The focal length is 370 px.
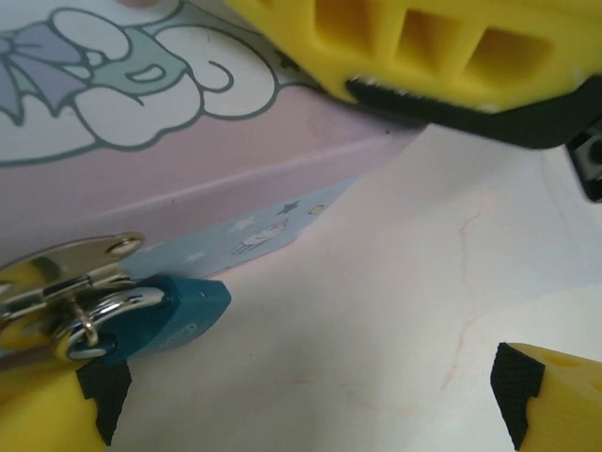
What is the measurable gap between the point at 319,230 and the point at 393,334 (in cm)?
5.1

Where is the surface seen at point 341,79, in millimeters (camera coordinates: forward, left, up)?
(62, -7, 25)

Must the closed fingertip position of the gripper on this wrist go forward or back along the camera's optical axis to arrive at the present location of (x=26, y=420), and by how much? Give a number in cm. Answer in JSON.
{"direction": "back", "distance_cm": 3.1}

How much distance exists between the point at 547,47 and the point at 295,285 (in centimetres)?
10.6

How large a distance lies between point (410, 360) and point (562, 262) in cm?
14.4

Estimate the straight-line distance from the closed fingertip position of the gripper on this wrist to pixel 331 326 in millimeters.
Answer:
44

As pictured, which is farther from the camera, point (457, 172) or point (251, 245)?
point (457, 172)

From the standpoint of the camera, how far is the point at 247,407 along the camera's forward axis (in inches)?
4.41

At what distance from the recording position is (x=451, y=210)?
19.7 cm

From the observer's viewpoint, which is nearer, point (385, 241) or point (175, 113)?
point (175, 113)

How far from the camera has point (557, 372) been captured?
0.07m

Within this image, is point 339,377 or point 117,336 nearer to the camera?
point 117,336

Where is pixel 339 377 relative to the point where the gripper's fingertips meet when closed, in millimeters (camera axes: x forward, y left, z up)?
(35, -12, -18)

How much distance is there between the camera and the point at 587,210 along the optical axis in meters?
0.27

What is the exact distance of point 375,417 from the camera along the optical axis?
5.05 inches

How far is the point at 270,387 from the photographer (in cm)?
11.7

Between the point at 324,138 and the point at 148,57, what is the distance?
0.03 metres

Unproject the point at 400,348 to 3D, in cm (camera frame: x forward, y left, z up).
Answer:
(14.5, -3.9, -4.8)

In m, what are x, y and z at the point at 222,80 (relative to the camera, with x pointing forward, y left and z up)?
(0.060, 0.013, 0.024)

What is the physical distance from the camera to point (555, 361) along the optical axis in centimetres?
7.9

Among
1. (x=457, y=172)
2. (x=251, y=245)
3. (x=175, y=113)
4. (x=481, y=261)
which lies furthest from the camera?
(x=457, y=172)

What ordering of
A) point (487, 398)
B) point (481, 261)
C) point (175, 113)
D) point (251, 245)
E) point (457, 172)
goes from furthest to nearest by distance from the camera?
point (457, 172), point (481, 261), point (487, 398), point (251, 245), point (175, 113)

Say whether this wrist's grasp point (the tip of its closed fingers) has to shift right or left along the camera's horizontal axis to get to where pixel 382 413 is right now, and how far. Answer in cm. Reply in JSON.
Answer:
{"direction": "right", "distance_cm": 2.7}

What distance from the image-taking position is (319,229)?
0.502 feet

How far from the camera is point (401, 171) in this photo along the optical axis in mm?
193

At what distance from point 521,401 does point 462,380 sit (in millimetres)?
75

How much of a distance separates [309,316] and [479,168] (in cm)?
15.8
